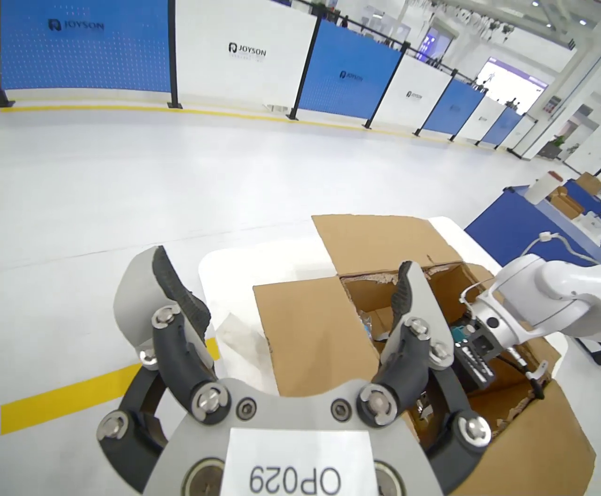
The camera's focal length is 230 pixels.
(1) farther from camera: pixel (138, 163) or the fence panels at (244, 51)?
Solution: the fence panels at (244, 51)
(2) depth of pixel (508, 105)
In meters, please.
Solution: approx. 4.49 m
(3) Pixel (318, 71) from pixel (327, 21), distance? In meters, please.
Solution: approx. 0.46 m
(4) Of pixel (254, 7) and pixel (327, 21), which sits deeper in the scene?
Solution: pixel (327, 21)
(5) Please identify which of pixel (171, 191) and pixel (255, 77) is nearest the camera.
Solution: pixel (171, 191)
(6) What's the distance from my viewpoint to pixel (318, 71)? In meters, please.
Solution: approx. 2.56 m
